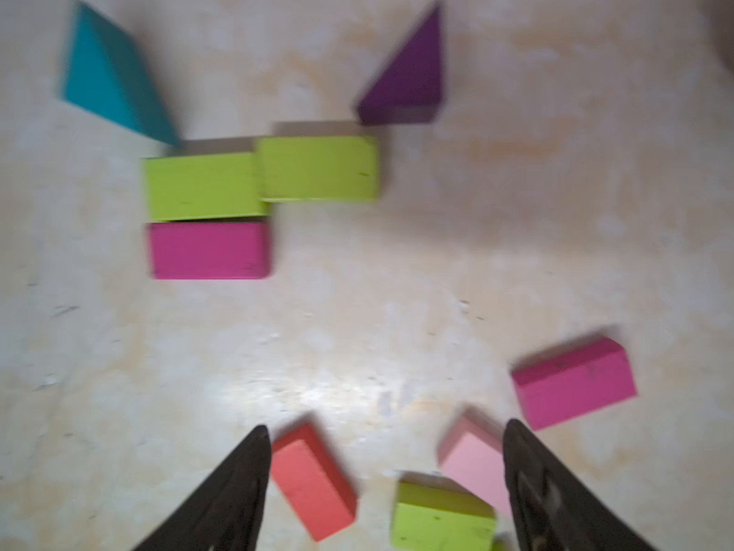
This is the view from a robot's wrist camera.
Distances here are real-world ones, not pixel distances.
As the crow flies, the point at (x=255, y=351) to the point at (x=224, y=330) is 2 cm.
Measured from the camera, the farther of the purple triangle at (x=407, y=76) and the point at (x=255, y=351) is the point at (x=255, y=351).
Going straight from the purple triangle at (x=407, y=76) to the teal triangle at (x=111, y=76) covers 13 cm.
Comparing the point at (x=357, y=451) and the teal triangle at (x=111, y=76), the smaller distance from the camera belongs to the teal triangle at (x=111, y=76).
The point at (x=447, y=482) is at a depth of 20 cm.
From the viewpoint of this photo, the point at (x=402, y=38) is 16 cm away.
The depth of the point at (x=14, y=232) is 19 cm.
